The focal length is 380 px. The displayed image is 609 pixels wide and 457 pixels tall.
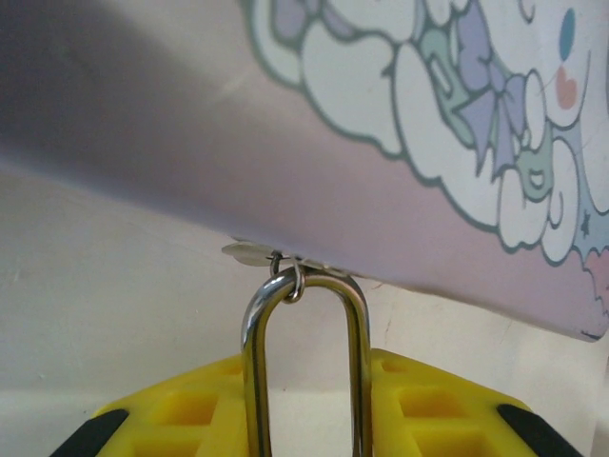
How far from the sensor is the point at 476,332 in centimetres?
21.5

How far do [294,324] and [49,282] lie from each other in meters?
0.07

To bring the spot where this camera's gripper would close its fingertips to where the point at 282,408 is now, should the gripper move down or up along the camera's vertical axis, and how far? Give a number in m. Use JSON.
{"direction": "down", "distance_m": 0.027}

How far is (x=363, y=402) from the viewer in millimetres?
75

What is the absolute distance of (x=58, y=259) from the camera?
0.267 feet

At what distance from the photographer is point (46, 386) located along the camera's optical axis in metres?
0.08

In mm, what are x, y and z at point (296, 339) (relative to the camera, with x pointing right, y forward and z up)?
(-3, 127, -39)

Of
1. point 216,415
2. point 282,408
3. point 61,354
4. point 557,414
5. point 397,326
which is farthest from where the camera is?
point 557,414

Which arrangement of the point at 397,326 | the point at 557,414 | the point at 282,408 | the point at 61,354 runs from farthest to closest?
the point at 557,414
the point at 397,326
the point at 282,408
the point at 61,354

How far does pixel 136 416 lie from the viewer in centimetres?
6.2

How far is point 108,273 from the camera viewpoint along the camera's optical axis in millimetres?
88

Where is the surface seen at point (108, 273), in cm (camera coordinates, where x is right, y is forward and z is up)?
(-4.7, 8.8, -1.1)

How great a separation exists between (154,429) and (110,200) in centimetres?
5.1

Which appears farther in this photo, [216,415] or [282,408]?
[282,408]

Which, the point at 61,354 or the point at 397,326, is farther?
the point at 397,326

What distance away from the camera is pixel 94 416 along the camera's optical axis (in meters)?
0.06

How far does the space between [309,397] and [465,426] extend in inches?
3.34

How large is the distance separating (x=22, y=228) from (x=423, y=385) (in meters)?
0.09

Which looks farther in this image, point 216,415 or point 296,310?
point 296,310

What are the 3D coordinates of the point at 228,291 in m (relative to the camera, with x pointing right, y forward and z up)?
(-0.022, 0.109, -0.019)

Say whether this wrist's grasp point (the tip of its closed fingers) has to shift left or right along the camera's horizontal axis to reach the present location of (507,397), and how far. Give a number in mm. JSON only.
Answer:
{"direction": "right", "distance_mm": 35}

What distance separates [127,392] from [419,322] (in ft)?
0.42

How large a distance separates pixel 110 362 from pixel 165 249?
0.098ft

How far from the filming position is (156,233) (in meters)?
0.09

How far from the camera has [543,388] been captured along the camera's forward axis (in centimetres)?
30.2

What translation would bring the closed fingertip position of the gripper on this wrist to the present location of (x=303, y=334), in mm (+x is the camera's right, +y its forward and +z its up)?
(-2, 36, -3)

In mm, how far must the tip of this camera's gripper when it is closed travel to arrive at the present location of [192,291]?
38
